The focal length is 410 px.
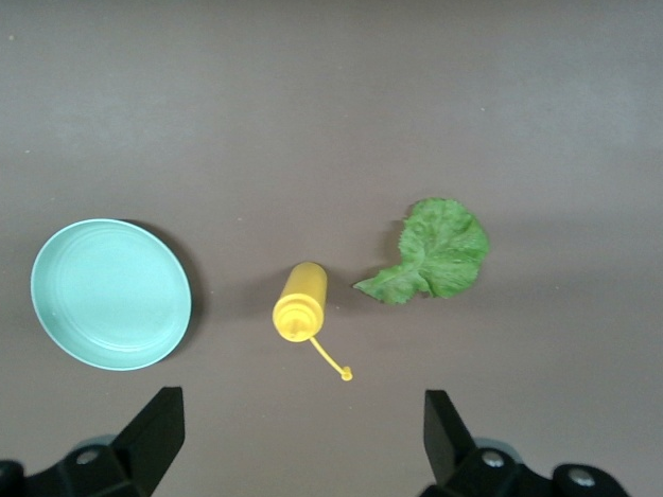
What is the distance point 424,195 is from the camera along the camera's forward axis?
49.4 centimetres

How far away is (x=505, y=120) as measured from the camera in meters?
0.47

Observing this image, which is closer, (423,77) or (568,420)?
(423,77)

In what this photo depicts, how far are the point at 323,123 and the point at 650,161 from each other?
15.31 inches

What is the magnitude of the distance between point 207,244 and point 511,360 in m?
0.42

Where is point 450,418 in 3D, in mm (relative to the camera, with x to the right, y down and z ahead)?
(36, 52, 125)

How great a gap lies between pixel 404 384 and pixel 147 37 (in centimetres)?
52.8

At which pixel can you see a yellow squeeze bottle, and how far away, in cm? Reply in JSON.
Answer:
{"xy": [299, 304], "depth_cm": 37.7}

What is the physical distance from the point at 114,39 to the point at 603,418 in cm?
78.3

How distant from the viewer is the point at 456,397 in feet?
1.81

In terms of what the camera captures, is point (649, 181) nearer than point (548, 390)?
Yes

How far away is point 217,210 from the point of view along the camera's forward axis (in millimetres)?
504

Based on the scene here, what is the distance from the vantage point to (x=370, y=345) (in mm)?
539

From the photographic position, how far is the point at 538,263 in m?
0.51

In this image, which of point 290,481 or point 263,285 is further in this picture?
point 290,481

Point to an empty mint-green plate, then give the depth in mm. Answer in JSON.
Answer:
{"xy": [109, 294], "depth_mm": 526}

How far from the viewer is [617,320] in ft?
1.71

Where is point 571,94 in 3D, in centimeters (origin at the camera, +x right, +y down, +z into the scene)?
(27.4, -17.6, 46.3)

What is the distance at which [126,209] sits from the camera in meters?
0.51

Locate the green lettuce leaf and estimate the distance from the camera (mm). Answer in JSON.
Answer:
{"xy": [438, 251], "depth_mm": 499}
